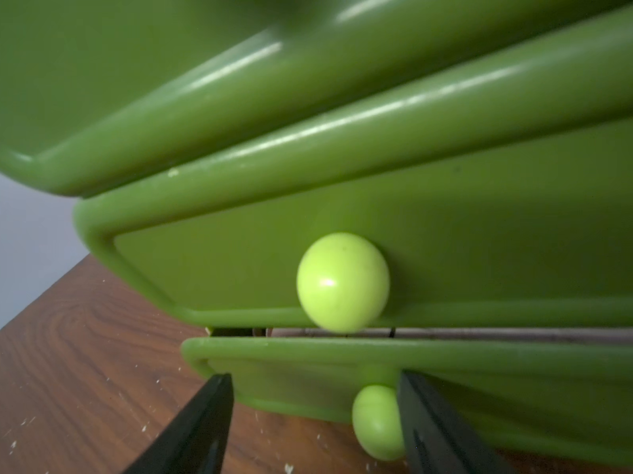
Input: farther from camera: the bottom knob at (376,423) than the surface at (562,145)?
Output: Yes.
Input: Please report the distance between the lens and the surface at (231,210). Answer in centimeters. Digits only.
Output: 7.1
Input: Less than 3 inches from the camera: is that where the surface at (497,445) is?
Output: No.
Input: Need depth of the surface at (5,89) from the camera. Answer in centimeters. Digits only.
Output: 5.9
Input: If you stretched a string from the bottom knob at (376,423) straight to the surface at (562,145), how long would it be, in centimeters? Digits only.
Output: 9.1
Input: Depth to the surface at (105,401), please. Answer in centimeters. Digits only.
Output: 21.5
